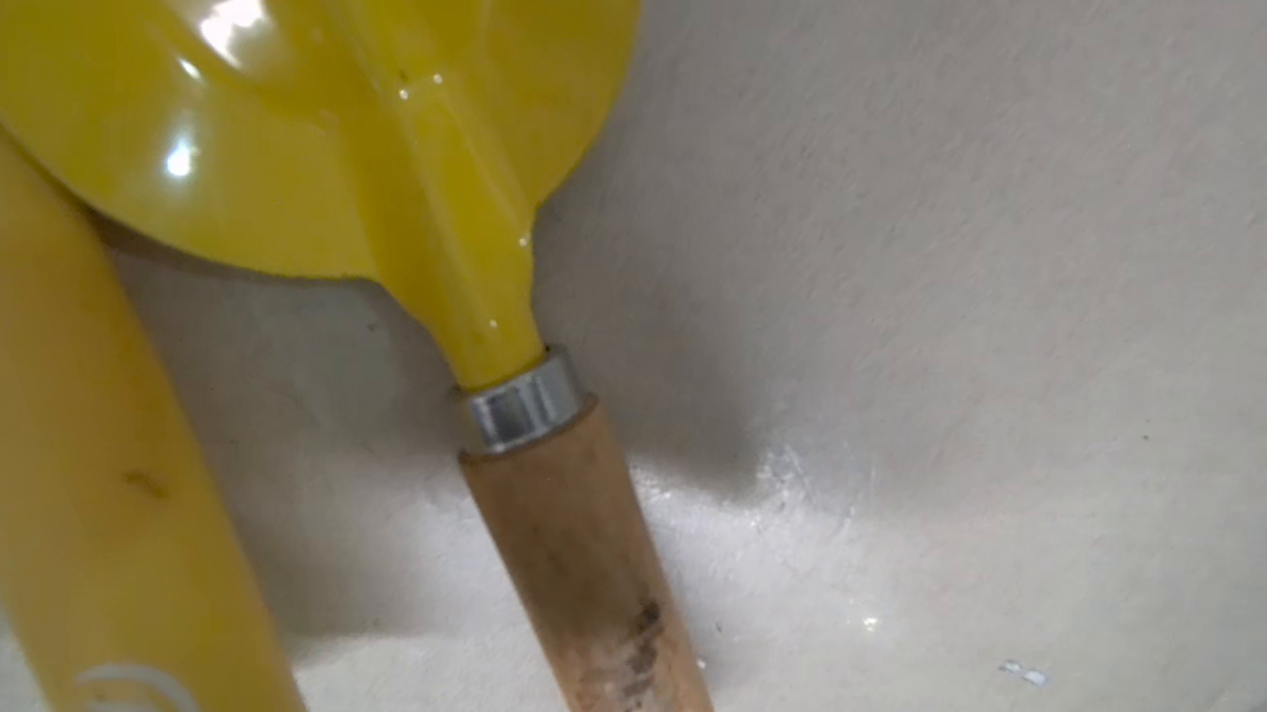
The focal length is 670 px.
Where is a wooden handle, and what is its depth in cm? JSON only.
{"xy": [600, 634], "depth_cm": 9.4}
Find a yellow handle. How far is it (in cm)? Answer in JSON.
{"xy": [63, 447], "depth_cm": 7.0}
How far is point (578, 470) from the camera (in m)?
0.087
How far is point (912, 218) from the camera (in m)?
0.104
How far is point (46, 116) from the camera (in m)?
0.065
